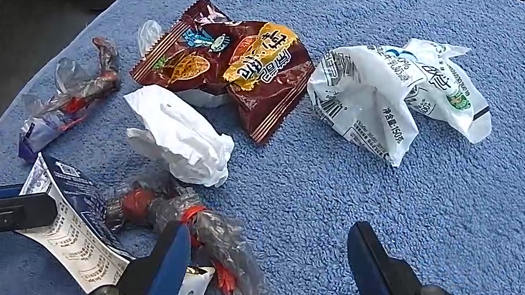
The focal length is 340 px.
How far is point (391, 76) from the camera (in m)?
0.157
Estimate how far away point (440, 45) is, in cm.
18.8
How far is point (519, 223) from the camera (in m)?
0.147
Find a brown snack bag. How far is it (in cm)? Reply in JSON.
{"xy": [257, 61], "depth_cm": 20.6}
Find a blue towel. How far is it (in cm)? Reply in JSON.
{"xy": [520, 215], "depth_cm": 14.9}
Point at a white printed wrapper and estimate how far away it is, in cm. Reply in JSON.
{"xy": [367, 91], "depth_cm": 17.9}
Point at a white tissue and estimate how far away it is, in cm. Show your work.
Position in the image: (178, 135)
Endpoints: (128, 104), (227, 170)
Apparent size = √((227 − 128)² + (170 − 104)²) = 119 px
Actual size ≈ 6.3 cm
Depth = focal length × actual size ÷ apparent size = 340 × 6.3 ÷ 119 = 18.0 cm
